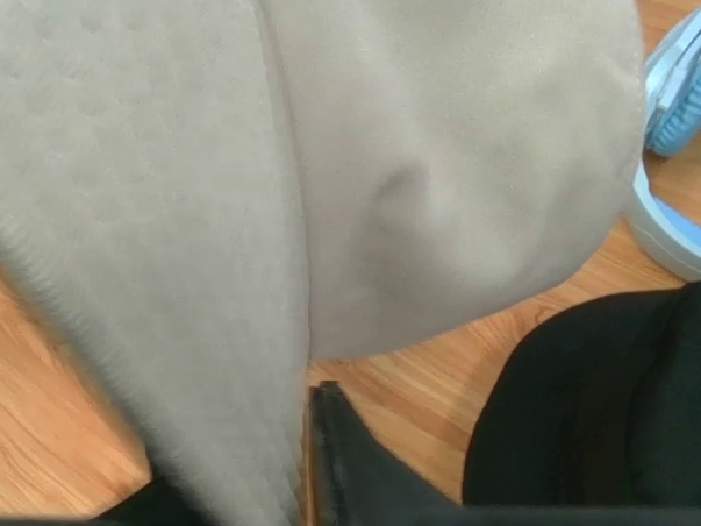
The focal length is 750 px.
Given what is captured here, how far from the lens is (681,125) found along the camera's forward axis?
1.687 ft

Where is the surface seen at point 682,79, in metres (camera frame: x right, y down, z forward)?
(0.205, -0.113, 0.489)

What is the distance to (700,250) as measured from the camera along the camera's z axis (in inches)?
19.10

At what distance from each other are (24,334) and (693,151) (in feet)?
1.686

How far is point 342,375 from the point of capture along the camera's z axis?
50.7 centimetres

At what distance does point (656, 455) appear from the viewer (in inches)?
9.49

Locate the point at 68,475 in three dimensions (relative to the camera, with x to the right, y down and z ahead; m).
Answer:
(-0.191, 0.143, 0.484)

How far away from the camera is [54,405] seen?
1.673 feet

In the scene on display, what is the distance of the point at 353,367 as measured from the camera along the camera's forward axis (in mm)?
509

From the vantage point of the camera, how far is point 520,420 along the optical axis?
356mm

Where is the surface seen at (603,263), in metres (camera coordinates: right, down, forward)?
(0.174, 0.001, 0.535)

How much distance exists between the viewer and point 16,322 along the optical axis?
546mm

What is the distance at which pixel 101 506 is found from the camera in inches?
18.57
